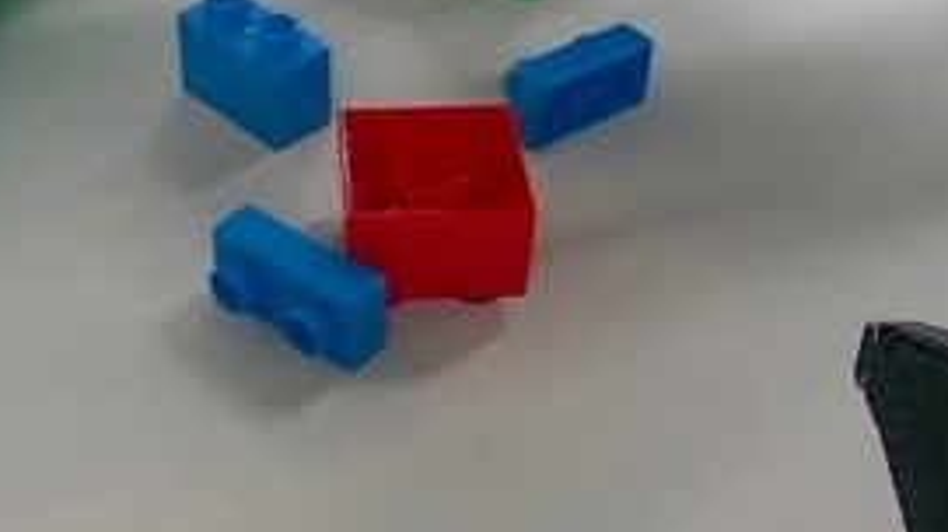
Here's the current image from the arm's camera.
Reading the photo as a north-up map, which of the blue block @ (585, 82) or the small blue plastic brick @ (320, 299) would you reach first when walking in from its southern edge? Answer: The small blue plastic brick
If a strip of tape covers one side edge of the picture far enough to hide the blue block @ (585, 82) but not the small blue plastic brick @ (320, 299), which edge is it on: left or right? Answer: Right
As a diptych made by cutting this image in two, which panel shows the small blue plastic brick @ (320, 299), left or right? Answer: Left
